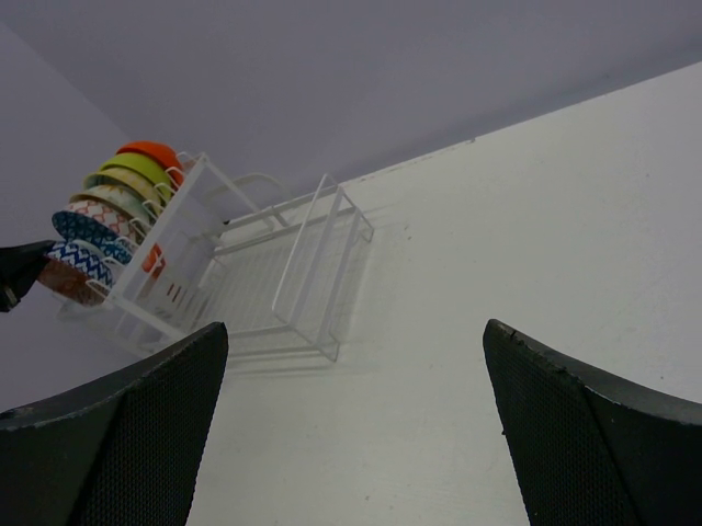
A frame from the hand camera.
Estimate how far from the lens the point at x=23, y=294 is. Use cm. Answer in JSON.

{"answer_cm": 51.5}

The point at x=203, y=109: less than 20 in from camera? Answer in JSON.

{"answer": false}

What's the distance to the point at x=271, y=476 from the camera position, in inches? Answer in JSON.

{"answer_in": 21.5}

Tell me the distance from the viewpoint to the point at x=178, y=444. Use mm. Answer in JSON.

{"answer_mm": 108}

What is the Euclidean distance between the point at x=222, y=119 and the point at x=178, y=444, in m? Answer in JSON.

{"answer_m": 0.868}

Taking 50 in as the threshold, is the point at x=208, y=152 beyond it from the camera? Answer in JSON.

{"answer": false}

